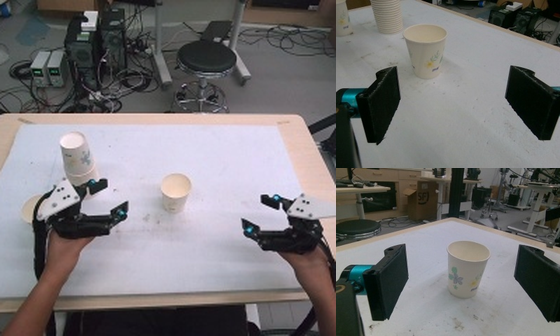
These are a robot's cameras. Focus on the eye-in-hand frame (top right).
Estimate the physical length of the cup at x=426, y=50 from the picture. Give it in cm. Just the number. 9.8
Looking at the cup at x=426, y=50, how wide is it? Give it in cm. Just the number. 5.8
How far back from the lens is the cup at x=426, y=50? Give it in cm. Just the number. 23.7
